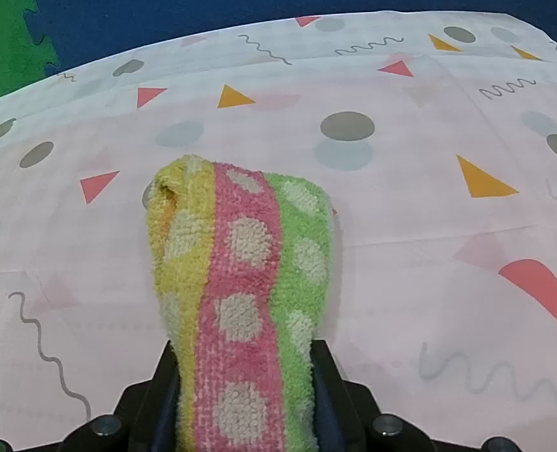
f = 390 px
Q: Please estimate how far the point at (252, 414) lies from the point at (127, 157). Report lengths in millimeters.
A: 183
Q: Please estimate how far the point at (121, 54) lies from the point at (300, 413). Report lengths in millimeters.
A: 385
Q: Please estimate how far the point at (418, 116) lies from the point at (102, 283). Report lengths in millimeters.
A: 194
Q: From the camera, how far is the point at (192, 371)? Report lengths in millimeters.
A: 92
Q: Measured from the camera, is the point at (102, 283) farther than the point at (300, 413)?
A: yes
